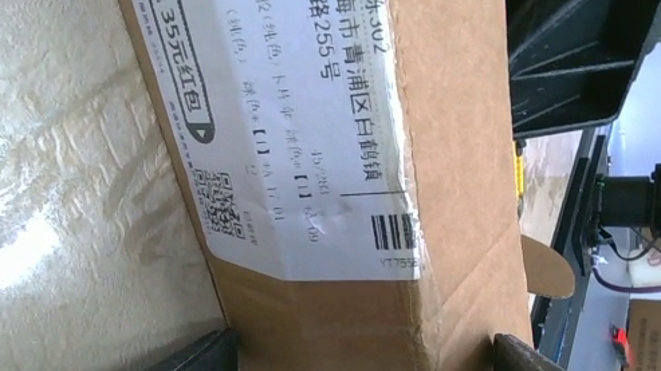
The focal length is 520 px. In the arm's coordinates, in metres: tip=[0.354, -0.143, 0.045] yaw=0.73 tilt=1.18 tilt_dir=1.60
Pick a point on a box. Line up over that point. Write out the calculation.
Box: at (323, 68)
Where the gripper would land: (361, 343)
Gap right in the picture: about -0.044 m
Gap up in the picture: about 0.062 m
Picture right, in the arm's axes = (cos(yaw), sin(yaw)) = (cos(0.73), sin(0.73)) = (0.745, 0.667)
Picture up, in the arm's axes = (-sin(yaw), cos(yaw)) = (-0.667, 0.745)
Move = gap right * picture right + gap up * picture up = -0.044 * (0.745, 0.667) + 0.062 * (-0.667, 0.745) = (-0.074, 0.017) m
Goal = tip + move = (0.354, -0.143) + (-0.074, 0.017) = (0.280, -0.126) m
Distance to move = sqrt((-0.074)^2 + 0.017^2) = 0.076 m
Lined up already (within 0.02 m)? 0.076 >= 0.02, so no
